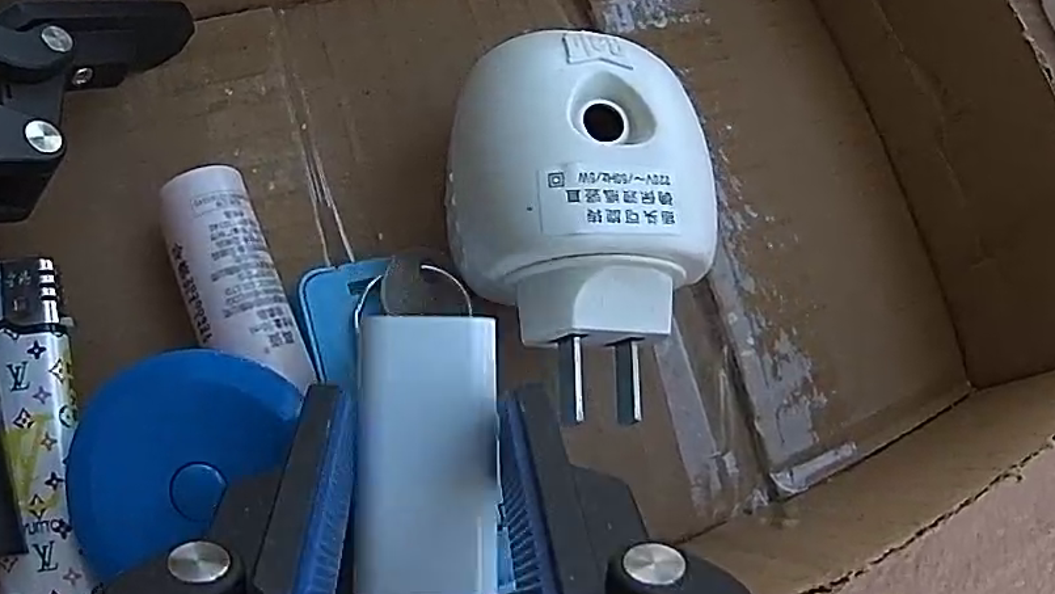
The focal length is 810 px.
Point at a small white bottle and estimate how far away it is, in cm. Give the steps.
Position in the image: (220, 257)
Opposite edges: (183, 303), (276, 269)
Apparent size = sqrt((276 - 183)^2 + (303 - 269)^2) = 99 px
Real size ≈ 2.0 cm
Depth = focal length * real size / apparent size = 810 * 2.0 / 99 = 16.4 cm
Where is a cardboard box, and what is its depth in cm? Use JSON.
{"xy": [912, 304], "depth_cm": 19.5}
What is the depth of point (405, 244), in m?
0.184
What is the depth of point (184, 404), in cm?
13.1
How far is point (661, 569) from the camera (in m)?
0.075
